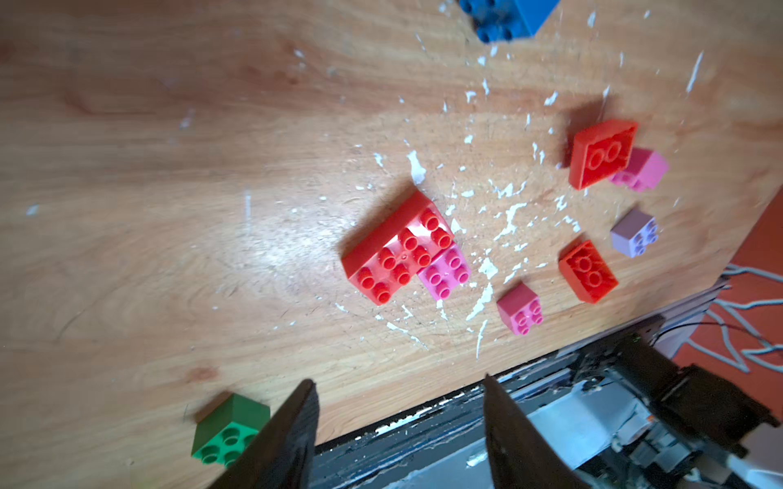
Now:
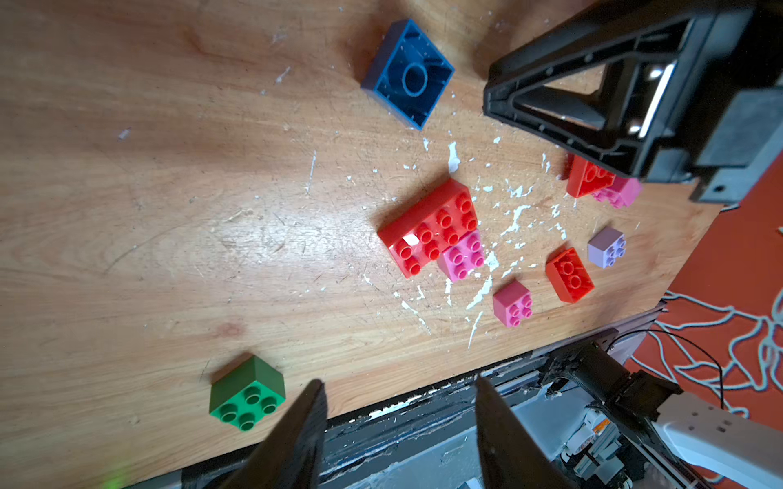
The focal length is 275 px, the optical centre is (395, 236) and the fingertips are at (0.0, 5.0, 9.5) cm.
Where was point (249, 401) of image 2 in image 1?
[228, 443]
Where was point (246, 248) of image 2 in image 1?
[197, 297]
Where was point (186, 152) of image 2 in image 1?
[104, 216]
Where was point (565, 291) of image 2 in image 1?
[582, 290]
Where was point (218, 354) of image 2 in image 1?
[196, 396]
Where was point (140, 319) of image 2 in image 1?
[105, 376]
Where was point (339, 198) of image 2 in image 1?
[287, 233]
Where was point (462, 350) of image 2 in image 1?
[469, 361]
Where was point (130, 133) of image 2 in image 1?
[39, 208]
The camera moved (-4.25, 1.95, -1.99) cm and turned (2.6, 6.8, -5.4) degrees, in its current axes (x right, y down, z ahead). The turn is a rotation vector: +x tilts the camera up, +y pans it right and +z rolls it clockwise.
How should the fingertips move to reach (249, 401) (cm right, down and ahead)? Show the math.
Same point in image 1: (228, 443)
Lens distortion: small
Without the rotation = (228, 443) rotated by (-2.6, -6.8, 5.4) degrees = (149, 463)
Shift in x = 149 - 249 = -100 px
Pixels from centre = 149 - 395 = -246 px
Depth = (focal length * move right - pixels from centre * move ahead) / shift = (275 * (-4.25) - (-246) * (-1.99)) / (-100) = (-1168.75 - 489.54) / (-100) = -1658.29 / (-100) = 16.6 cm
Right of the camera ~ -8.9 cm
Down from the camera ~ 9.4 cm
From the fingertips = (right, down, depth) - fingertips = (-8.9, 9.4, 16.6) - (0.0, 5.0, 9.5) = (-8.9, 4.4, 7.1) cm
Between the fingers? no
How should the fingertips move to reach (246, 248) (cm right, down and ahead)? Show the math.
Same point in image 1: (197, 297)
Lens distortion: small
Without the rotation = (197, 297) rotated by (-2.6, -6.8, 5.4) degrees = (134, 294)
Shift in x = 134 - 246 = -112 px
Pixels from centre = 134 - 395 = -261 px
Depth = (focal length * move right - pixels from centre * move ahead) / shift = (275 * (-4.25) - (-261) * (-1.99)) / (-112) = (-1168.75 - 519.39) / (-112) = -1688.14 / (-112) = 15.1 cm
Right of the camera = (x - centre x) * depth / focal length = (246 - 395) * 15.1 / 275 = -8.2 cm
Down from the camera = (y - centre y) * depth / focal length = (248 - 236) * 15.1 / 275 = 0.7 cm
From the fingertips = (right, down, depth) - fingertips = (-8.2, 0.7, 15.1) - (0.0, 5.0, 9.5) = (-8.2, -4.3, 5.6) cm
Between the fingers? no
